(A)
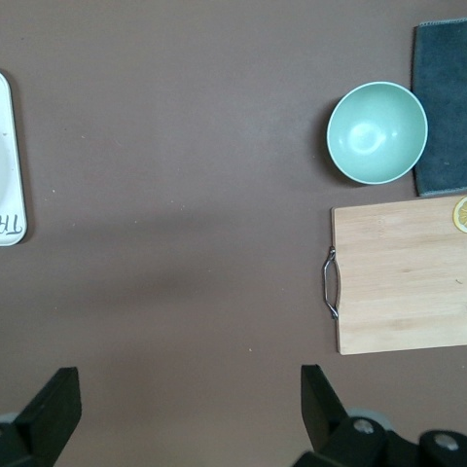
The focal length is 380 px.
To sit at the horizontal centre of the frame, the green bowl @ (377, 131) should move left.
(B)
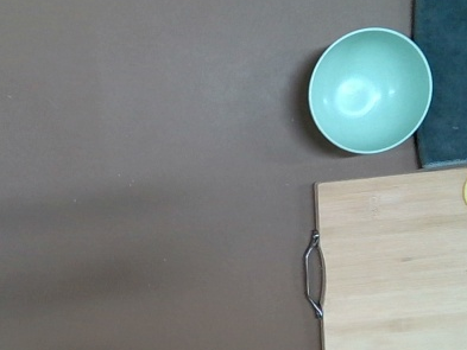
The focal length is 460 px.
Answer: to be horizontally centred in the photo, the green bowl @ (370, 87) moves left.
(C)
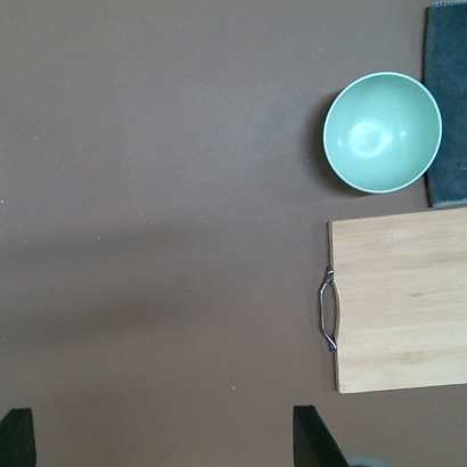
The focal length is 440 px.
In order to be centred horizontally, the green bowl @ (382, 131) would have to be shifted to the left.
